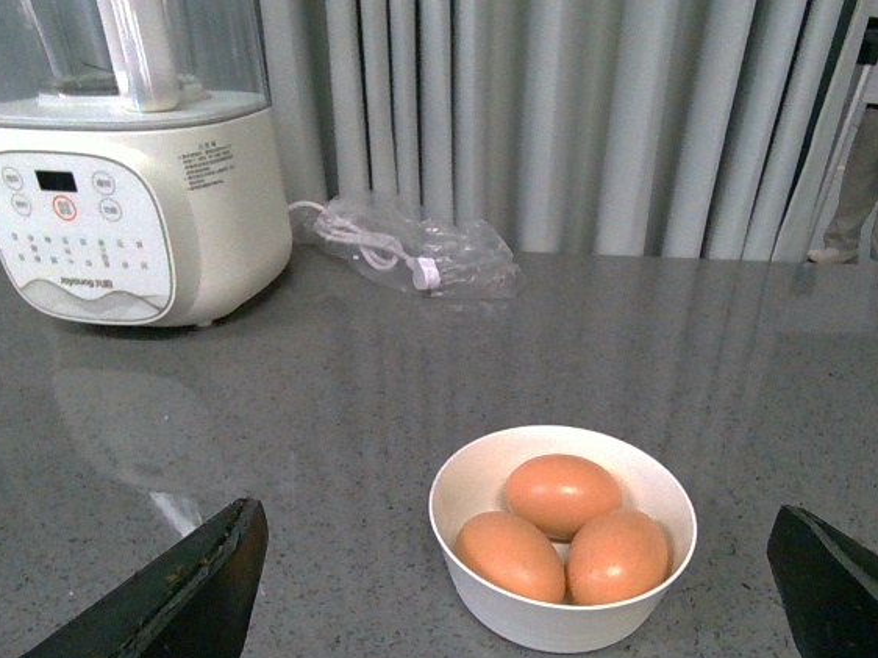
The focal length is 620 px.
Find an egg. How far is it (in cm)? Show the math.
Location: (499, 546)
Edges: (462, 528), (564, 579)
Apparent size = sqrt((564 - 462)^2 + (579 - 528)^2) = 114 px
Real size: about 4.9 cm
Distance from the camera = focal length * real size / apparent size = 620 * 4.9 / 114 = 26.6 cm
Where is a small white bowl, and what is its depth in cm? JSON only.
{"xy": [467, 483], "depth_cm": 30.9}
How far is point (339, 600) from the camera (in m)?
0.287
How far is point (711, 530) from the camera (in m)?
0.327
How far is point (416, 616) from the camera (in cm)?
28.0
